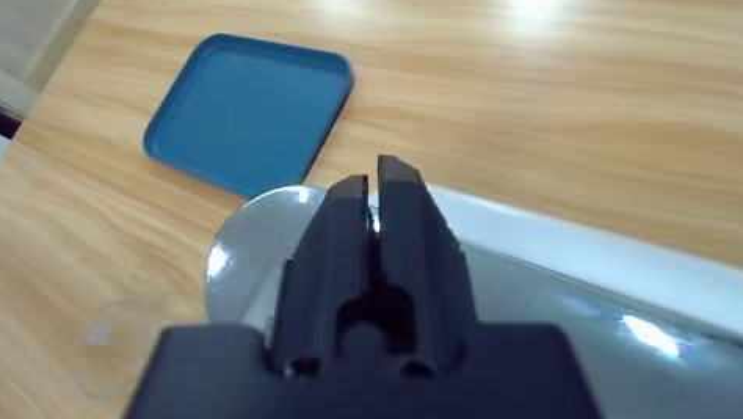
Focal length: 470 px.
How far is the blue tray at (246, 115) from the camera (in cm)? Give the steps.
Actual span: about 16.0 cm
Edges: (212, 182), (281, 44)
Apparent span = sqrt((281 - 212)^2 + (182 - 44)^2) = 154 px
Distance from the camera = focal length * actual span / apparent span = 470 * 16.0 / 154 = 48.8 cm
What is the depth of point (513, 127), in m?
0.356
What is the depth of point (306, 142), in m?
0.430
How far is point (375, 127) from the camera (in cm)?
40.8
